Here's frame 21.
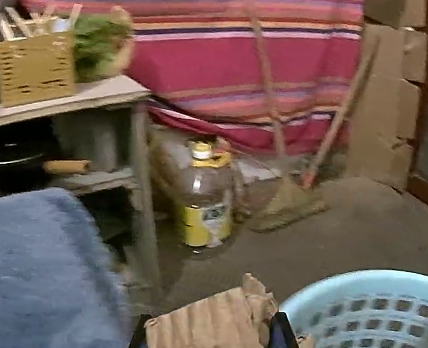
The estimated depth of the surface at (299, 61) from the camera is 4.5 feet.
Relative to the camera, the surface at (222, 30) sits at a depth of 4.0 feet.
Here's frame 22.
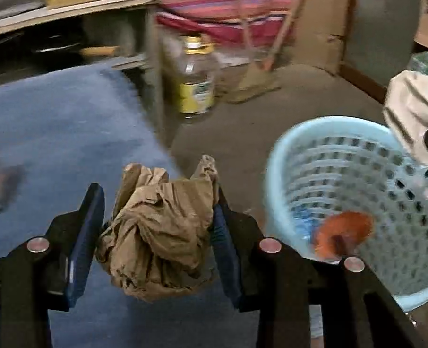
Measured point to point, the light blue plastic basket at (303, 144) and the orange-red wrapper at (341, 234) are 0.6 feet apart.
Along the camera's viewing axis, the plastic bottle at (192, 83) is 3.4 feet out.
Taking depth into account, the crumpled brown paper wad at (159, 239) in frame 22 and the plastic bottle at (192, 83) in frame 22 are 3.3 feet apart.
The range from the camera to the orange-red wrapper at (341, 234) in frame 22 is 1.4 feet.
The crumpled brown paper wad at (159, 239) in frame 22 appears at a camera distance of 0.3 feet.
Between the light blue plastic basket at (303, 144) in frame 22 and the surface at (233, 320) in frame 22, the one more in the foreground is the surface at (233, 320) in frame 22.
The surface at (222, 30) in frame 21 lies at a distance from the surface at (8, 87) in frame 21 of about 2.5 feet.
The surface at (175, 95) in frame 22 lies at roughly 3.7 feet from the camera.
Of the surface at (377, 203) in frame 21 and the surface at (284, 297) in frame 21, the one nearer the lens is the surface at (284, 297) in frame 21.
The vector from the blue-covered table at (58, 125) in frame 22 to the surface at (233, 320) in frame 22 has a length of 0.9 feet.
